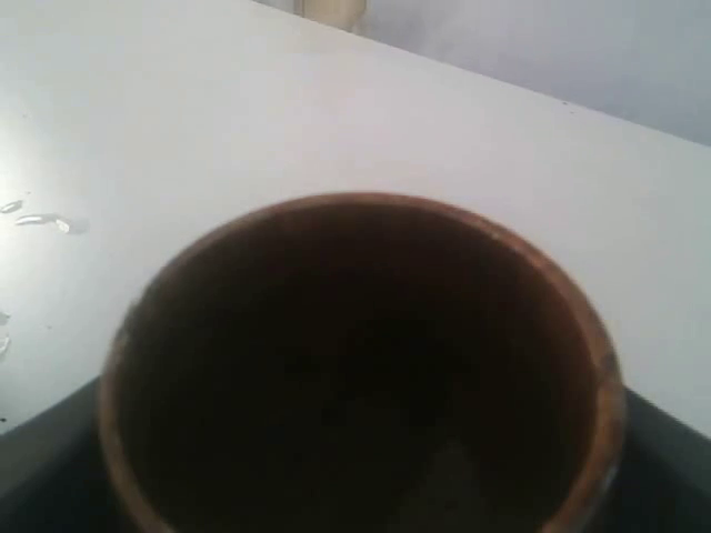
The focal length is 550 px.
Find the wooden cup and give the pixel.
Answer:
(356,368)

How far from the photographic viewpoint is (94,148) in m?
0.330

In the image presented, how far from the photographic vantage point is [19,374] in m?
0.195

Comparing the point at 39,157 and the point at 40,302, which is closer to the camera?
the point at 40,302

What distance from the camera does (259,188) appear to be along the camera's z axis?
29.3 centimetres

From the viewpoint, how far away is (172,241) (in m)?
0.256

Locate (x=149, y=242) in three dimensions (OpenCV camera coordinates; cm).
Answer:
(-9.5, 0.0, 25.5)

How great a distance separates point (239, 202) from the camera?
28.1 centimetres

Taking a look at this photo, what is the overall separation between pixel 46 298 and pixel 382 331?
0.171 metres

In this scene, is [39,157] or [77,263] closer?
[77,263]

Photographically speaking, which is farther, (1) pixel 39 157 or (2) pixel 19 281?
(1) pixel 39 157

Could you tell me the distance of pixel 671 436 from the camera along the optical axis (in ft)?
0.231

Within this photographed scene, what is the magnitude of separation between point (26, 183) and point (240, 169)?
11.4 centimetres

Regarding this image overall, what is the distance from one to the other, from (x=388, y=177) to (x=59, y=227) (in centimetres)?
16.8

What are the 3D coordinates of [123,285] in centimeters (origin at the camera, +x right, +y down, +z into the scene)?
(-9.7, 1.8, 23.2)

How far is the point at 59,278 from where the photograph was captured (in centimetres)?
23.7

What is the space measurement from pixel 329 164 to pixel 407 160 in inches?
1.79

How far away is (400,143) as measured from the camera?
1.095 ft
